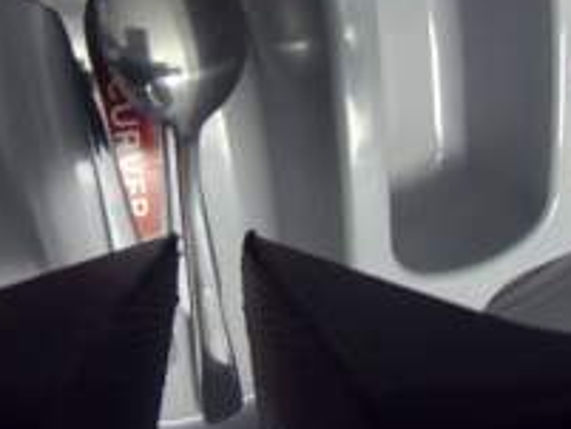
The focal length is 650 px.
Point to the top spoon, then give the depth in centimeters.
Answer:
(163, 61), 11.0 centimeters

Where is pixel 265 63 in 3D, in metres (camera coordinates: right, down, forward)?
(-0.004, -0.031, 0.132)

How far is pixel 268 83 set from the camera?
0.441ft

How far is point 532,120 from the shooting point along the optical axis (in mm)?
138

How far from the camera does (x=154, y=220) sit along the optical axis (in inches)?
5.56

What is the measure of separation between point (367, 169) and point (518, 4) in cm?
5.1

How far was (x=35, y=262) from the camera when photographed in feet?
0.370

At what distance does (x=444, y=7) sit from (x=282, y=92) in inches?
1.87

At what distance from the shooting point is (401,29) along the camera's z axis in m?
0.146

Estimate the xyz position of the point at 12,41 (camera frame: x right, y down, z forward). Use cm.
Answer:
(-5.1, -3.1, 11.0)

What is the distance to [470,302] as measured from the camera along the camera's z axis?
145 millimetres

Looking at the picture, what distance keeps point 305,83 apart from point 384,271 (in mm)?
42

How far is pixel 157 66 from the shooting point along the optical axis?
0.362 ft

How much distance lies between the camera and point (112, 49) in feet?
0.359

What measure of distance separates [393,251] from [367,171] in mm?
20
